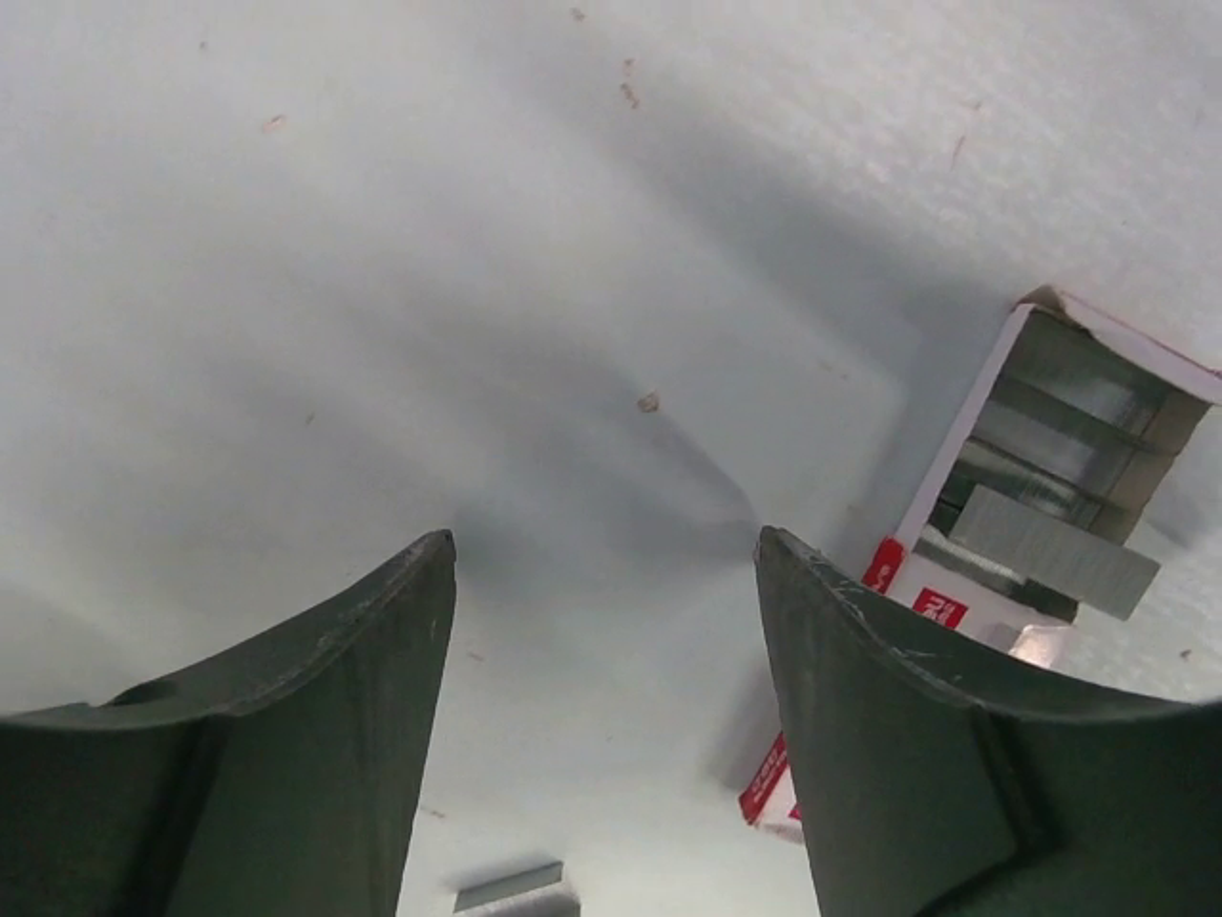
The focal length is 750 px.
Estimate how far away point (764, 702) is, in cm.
16.2
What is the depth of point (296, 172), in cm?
13.9
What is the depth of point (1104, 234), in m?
0.140
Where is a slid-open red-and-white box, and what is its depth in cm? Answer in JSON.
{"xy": [1079, 411], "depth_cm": 14.4}
